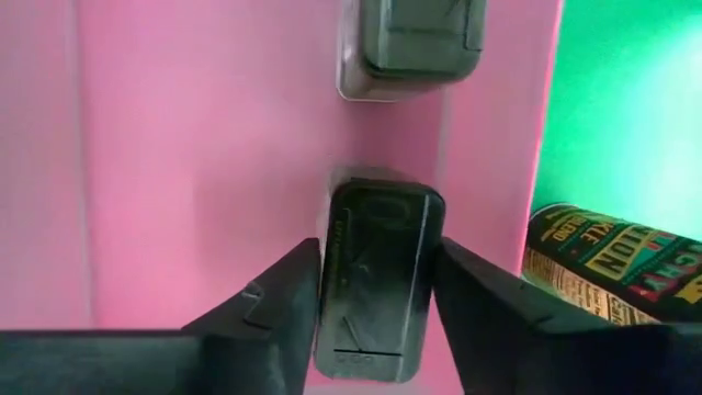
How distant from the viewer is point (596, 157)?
19.1cm

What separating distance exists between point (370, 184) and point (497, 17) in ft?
0.426

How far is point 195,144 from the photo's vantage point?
168 millimetres

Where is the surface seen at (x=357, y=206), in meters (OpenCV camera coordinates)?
(0.002, 0.003, 0.096)

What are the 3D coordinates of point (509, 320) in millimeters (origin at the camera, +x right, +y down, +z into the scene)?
(30, 24, 67)

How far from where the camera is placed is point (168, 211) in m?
0.172

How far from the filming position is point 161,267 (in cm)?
17.6

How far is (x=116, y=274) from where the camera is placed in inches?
6.87

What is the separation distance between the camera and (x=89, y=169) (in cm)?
16.5

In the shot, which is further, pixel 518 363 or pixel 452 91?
pixel 452 91

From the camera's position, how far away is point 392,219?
0.097m

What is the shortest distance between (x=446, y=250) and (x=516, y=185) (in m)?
0.110

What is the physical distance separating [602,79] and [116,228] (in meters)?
0.255

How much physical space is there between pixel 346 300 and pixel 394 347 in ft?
0.063

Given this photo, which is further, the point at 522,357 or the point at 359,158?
the point at 359,158

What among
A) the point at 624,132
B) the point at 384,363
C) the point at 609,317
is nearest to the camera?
the point at 384,363

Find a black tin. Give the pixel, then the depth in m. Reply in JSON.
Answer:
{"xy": [411, 49], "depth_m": 0.090}

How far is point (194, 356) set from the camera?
1.38 inches
